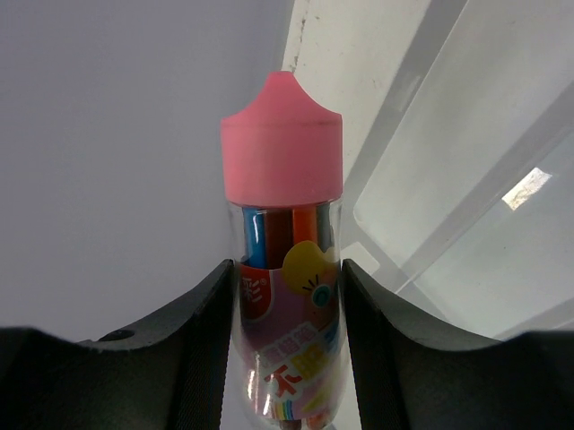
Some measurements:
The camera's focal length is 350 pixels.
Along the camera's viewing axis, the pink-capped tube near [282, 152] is 11 cm out.
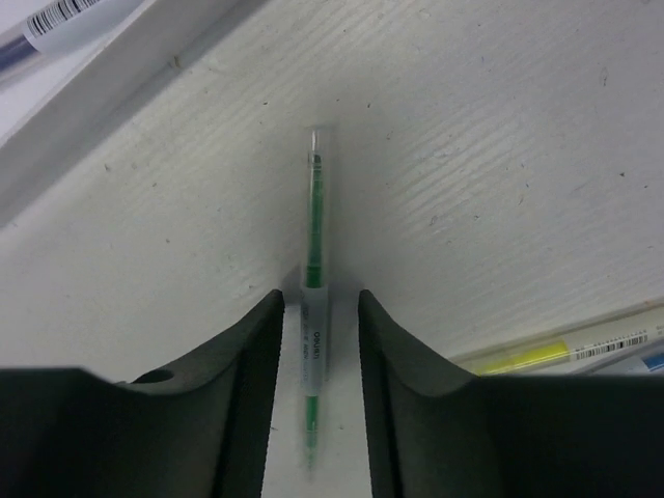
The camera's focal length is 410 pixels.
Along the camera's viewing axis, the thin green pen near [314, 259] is 14 cm out.
